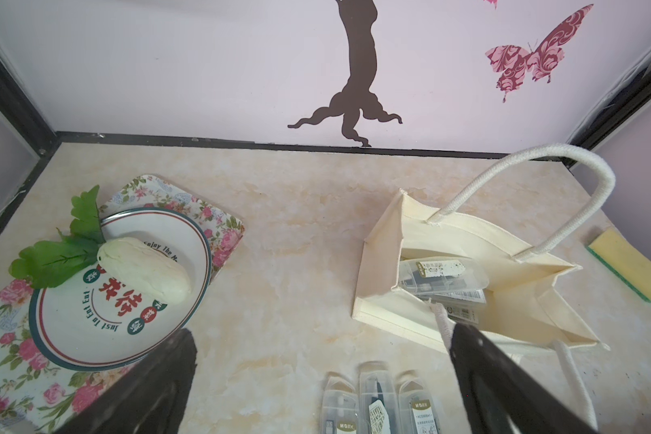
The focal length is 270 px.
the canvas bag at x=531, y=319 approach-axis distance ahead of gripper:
16.5 cm.
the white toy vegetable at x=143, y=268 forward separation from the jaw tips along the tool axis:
19.1 cm.
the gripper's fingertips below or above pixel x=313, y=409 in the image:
Above.
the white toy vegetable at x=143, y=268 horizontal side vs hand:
Left.
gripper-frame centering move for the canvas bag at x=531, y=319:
Right: 25.5 cm, then down: 18.8 cm.
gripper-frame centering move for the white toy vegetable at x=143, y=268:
Left: 21.3 cm, then down: 13.7 cm.
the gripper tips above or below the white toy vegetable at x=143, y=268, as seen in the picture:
Below.
